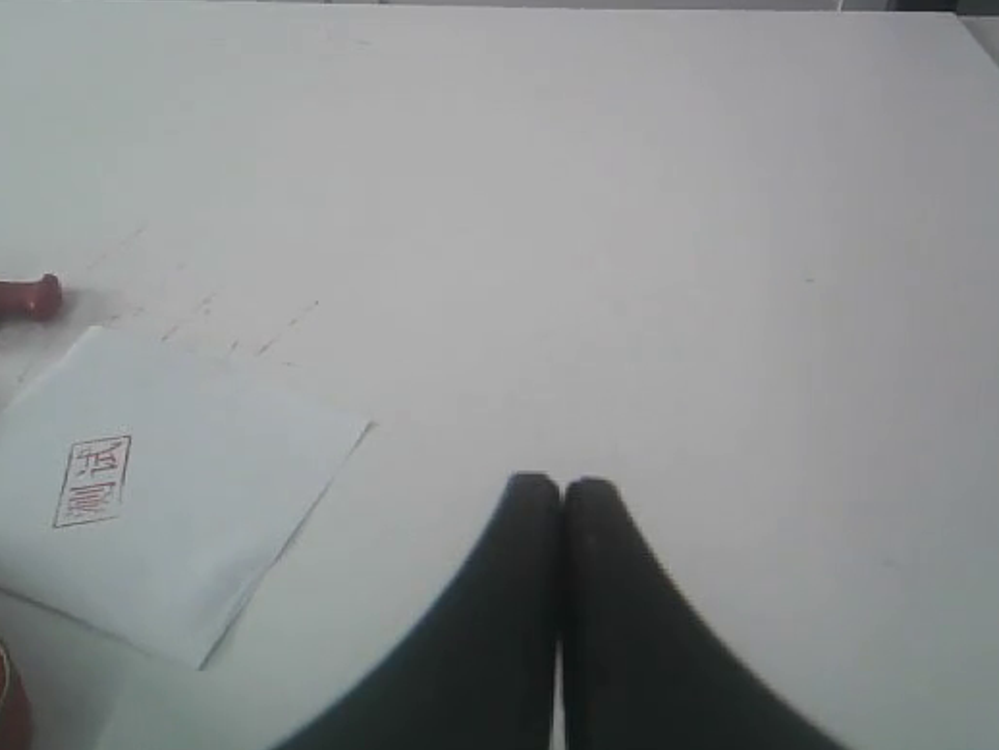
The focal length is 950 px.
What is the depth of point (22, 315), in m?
0.410
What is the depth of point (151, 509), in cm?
32.6
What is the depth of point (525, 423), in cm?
35.4
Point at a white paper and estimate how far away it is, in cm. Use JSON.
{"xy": [134, 494], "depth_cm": 33.2}
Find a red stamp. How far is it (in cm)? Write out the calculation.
Position in the image: (91, 494)
Opposite edges: (63, 477), (122, 487)
Size in the image = √((122 − 63)² + (487 − 477)²) = 60 px
True size ≈ 2.2 cm
Distance = focal length × true size / size in the image = 950 × 2.2 / 60 = 34.8 cm
